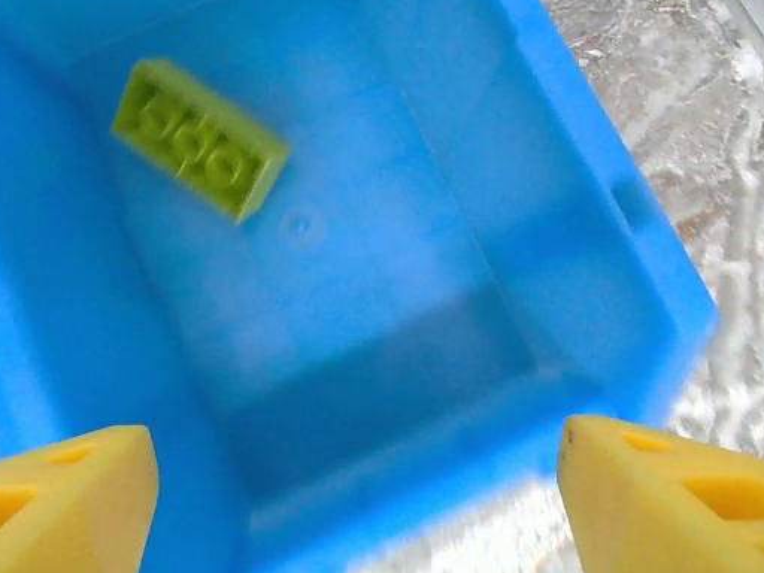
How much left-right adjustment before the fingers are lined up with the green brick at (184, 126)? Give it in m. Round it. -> 0.06m left
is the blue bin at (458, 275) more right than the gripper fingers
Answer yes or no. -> Yes
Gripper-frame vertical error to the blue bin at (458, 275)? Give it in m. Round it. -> 0.05m down
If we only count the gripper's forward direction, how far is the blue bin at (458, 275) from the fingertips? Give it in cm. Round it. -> 14cm
